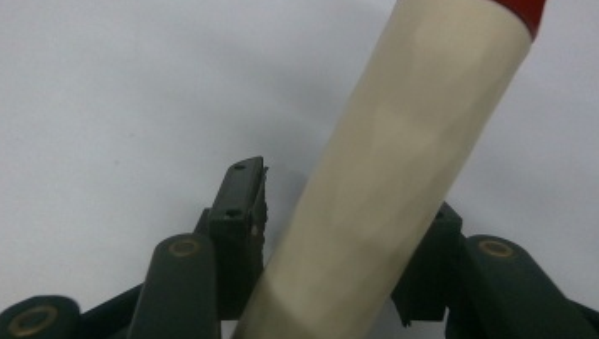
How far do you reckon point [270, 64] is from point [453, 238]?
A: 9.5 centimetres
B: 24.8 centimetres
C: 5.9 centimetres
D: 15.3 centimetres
A
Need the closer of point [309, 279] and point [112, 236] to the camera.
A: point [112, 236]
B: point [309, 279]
B
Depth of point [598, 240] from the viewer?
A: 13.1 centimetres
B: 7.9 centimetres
A
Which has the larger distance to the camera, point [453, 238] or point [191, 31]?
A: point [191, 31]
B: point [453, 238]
A
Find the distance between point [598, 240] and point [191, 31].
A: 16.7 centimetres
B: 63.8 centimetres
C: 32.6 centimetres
A
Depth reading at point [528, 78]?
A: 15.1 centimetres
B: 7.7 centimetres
A
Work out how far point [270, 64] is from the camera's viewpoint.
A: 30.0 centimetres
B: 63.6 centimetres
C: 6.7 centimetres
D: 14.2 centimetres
D
